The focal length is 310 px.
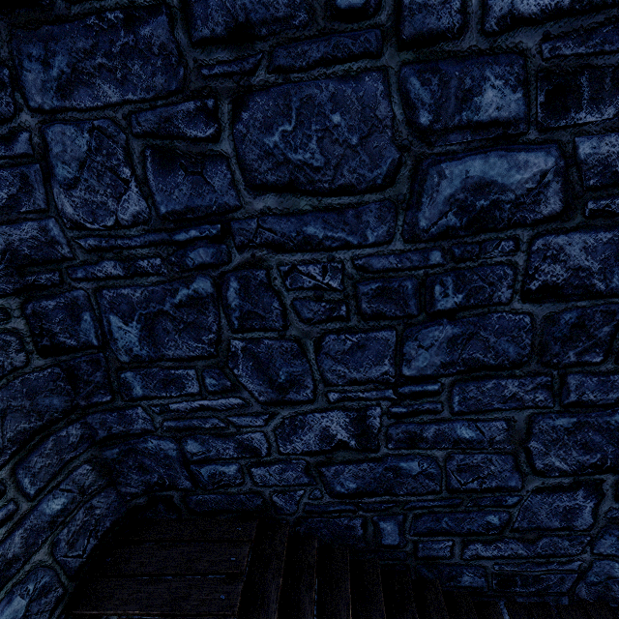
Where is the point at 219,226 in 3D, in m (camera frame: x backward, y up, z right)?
(-2.54, 0.68, -0.74)

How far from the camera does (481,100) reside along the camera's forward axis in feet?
6.93

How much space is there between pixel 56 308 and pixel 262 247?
202 centimetres

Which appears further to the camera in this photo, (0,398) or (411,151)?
(0,398)

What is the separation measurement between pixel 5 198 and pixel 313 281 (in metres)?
2.60

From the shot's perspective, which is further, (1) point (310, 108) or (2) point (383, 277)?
(2) point (383, 277)

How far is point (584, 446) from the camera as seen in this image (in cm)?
302

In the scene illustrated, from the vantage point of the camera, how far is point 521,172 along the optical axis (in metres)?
2.25

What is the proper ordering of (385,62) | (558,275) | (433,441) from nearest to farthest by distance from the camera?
(385,62), (558,275), (433,441)

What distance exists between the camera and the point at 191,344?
2.94m

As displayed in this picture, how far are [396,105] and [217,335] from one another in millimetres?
2330

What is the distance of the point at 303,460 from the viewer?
11.0 ft

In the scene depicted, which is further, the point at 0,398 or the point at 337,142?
the point at 0,398

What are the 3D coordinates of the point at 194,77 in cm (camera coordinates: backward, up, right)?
(-219, 164, -81)

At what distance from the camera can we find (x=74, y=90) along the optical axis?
7.45ft

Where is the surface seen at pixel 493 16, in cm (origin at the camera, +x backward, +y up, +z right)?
(-196, 185, 117)

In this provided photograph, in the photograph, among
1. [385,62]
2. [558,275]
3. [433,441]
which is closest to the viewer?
[385,62]

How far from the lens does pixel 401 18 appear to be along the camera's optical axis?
6.54 ft

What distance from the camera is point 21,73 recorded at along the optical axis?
225 cm

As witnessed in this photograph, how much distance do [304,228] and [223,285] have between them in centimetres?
86

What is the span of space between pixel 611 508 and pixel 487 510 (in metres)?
1.24

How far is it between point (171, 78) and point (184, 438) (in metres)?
3.27

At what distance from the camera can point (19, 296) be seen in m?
2.70
